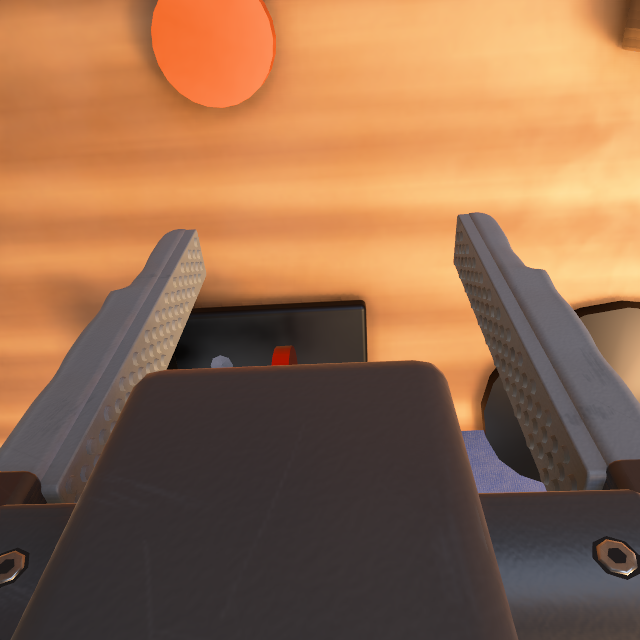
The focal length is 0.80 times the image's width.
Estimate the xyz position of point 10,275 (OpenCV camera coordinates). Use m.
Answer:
(-0.171, -0.025, 0.286)

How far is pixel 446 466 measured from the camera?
4.0 cm

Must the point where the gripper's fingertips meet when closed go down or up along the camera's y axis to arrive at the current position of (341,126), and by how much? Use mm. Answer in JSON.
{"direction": "up", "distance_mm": 66}

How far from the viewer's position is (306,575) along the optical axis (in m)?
0.03

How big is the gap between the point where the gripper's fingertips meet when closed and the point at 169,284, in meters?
0.05

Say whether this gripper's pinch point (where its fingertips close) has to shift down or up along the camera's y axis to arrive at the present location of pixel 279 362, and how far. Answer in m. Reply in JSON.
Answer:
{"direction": "down", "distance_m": 0.044}

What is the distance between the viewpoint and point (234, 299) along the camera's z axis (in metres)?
0.29

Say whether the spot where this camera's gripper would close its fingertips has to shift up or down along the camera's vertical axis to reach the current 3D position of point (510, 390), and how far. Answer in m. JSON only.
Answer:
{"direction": "down", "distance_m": 0.039}

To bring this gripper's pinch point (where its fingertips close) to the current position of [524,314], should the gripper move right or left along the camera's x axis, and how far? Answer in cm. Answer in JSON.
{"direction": "right", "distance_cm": 4.2}

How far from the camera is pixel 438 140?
244 mm

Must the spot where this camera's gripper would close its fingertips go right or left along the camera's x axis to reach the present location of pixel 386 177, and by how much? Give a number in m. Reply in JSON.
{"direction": "right", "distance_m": 0.030}

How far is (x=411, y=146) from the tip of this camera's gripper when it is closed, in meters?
0.11

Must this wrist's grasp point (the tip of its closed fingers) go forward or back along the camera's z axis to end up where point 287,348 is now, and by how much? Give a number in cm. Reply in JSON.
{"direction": "forward", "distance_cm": 8.9}

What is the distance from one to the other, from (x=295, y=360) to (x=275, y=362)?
0.03 m

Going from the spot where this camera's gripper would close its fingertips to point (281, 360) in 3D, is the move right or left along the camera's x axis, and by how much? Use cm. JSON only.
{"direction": "left", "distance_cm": 2.0}

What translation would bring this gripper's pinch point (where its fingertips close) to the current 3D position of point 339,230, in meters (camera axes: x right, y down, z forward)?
(0.008, -0.022, 0.101)

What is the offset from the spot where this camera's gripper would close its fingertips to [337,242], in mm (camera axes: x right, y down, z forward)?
(7, -17, 105)

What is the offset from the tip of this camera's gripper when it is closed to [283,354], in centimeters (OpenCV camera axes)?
(-2.0, 4.1, 8.3)
